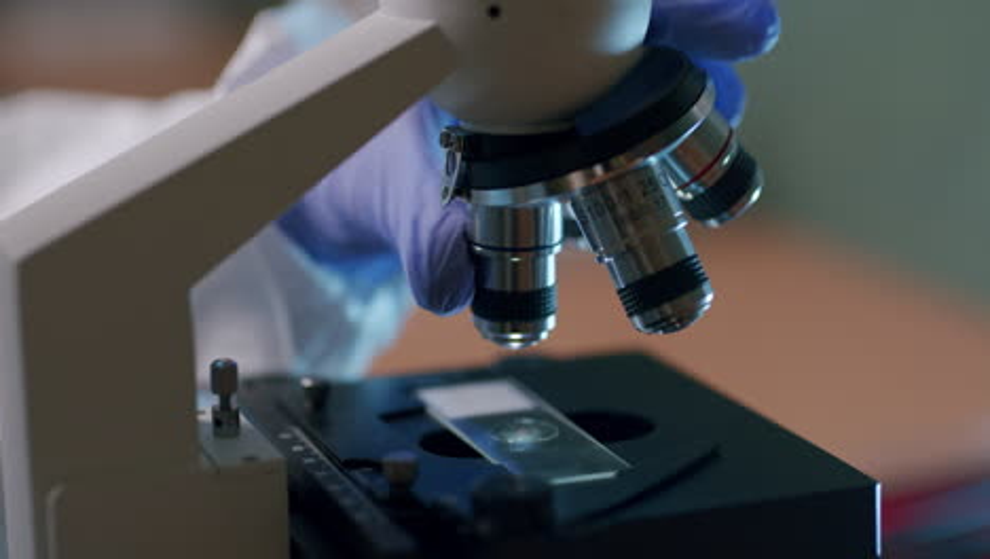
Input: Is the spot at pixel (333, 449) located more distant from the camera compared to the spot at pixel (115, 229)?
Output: Yep
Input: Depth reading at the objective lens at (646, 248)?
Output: Roughly 43.4 cm
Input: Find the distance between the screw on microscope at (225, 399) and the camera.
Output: Roughly 46.8 cm
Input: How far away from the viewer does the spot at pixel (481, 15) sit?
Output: Roughly 41.8 cm
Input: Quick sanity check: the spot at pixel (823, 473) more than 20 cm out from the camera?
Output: Yep
